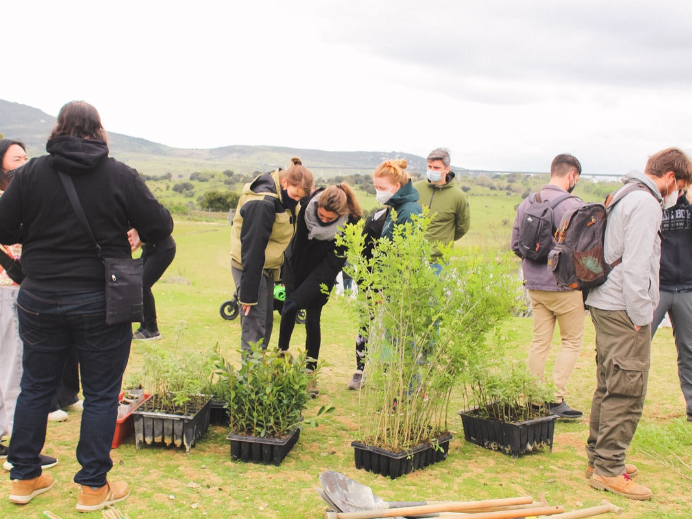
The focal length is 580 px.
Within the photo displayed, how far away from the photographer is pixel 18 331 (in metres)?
3.54

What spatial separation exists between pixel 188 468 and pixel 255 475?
0.47 metres

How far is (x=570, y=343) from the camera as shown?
5324 millimetres

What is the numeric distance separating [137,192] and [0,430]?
80.1 inches

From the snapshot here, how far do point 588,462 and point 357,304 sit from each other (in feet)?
6.65

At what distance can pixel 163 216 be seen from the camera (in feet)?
10.9

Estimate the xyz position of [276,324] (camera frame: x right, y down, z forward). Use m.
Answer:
(-1.15, 1.07, 9.63)

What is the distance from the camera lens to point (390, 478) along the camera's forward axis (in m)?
3.82

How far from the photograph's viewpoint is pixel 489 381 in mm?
4371

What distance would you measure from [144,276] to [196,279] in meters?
14.7

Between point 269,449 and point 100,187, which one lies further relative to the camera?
point 269,449

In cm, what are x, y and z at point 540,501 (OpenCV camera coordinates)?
(110, 137, 333)

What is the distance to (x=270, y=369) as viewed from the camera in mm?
4090

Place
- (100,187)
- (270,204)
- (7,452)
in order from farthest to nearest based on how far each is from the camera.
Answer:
(270,204)
(7,452)
(100,187)

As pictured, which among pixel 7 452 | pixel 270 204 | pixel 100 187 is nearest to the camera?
pixel 100 187

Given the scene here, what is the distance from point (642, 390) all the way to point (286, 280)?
324 centimetres

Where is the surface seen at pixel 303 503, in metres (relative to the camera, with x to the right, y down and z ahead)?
(-0.25, 1.43, 3.42)

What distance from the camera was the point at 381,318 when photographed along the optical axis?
3993 mm

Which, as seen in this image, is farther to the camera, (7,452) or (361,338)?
(361,338)

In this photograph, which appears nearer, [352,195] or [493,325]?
[493,325]

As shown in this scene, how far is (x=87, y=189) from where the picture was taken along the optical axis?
3.02 meters

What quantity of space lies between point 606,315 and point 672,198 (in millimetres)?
1120

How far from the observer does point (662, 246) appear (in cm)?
530
